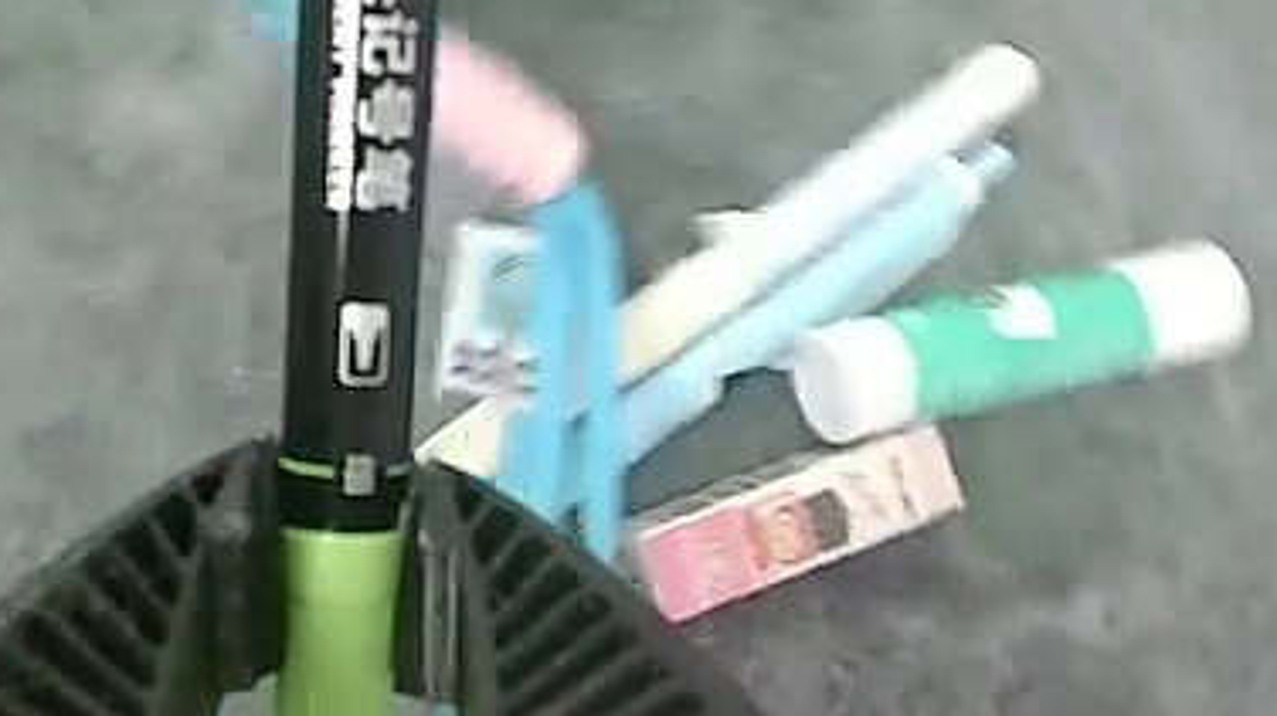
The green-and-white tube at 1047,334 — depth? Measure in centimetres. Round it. Somewhere near 26 centimetres.
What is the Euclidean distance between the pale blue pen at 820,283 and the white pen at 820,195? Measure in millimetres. About 16 millimetres, straight-line.
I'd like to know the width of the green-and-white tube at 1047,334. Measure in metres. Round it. 0.02 metres or so.
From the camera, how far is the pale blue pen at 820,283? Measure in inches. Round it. It's about 11 inches away.
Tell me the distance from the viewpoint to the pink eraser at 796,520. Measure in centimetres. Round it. Approximately 26 centimetres.
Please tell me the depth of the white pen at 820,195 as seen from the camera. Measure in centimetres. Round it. It's about 27 centimetres away.
